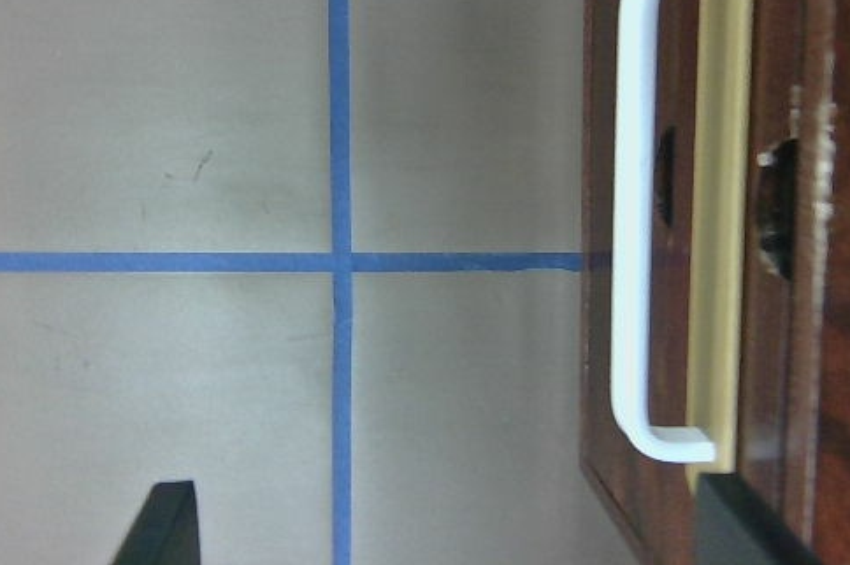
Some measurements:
To center the gripper on the smooth white plastic-looking handle at (666, 444), go left or right?
(A) left
(B) right
(B)
